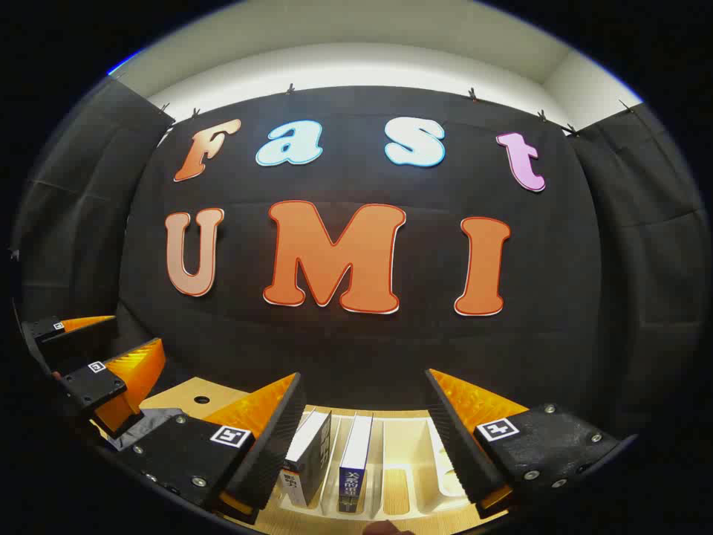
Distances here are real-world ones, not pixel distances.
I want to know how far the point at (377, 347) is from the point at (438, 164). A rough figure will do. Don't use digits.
fifty-nine centimetres
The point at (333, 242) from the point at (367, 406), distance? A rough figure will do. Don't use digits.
fifty-six centimetres
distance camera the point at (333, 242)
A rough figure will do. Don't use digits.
fifty-eight centimetres
